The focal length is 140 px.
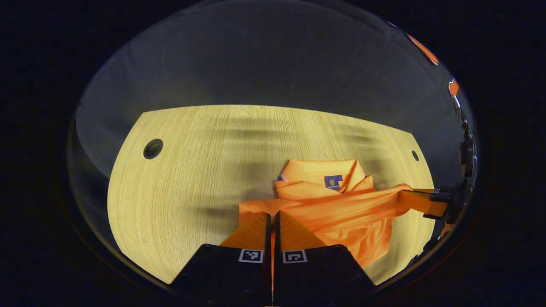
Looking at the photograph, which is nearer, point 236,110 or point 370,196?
point 370,196

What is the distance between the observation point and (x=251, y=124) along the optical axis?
0.29m

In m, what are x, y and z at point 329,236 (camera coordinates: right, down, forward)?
(0.087, 0.141, 0.166)

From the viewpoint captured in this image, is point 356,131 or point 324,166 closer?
point 324,166

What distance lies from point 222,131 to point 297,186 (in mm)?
199

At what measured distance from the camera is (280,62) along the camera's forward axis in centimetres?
19.3

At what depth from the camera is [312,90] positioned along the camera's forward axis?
265mm

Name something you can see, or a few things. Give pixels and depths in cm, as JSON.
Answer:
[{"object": "wooden table", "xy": [183, 179], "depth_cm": 21.0}, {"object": "orange shirt", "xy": [341, 213], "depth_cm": 17.9}]

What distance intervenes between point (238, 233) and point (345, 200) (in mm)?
176

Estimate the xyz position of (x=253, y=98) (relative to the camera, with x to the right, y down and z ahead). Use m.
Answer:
(-0.046, -0.154, 0.288)

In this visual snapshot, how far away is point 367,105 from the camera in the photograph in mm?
292

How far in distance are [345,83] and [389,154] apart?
26.6 cm

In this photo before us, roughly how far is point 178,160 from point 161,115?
0.633ft

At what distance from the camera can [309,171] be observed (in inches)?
9.54

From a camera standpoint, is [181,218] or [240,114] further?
[240,114]

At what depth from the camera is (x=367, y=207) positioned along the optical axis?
19.0 centimetres

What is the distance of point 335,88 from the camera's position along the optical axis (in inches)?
9.97

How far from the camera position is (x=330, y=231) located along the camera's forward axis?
0.556 ft
